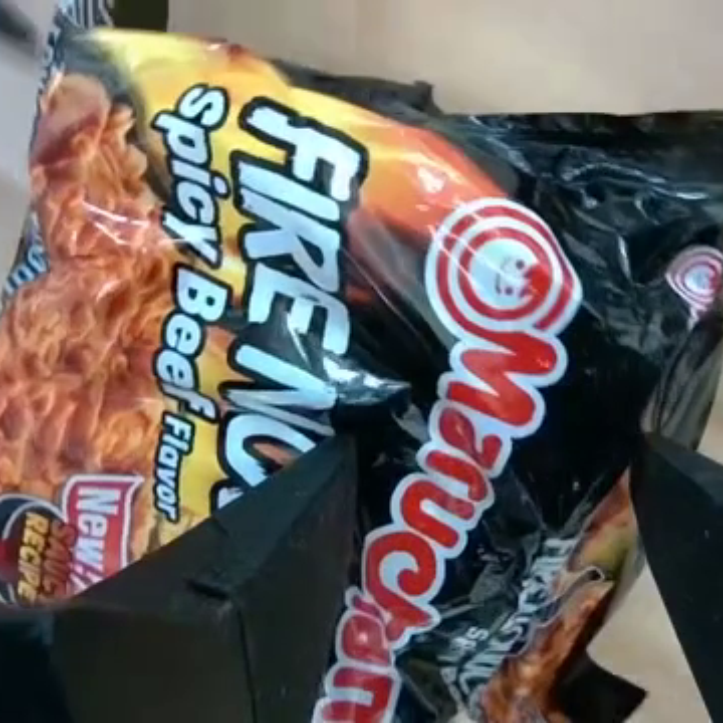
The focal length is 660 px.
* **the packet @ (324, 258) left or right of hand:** Left.
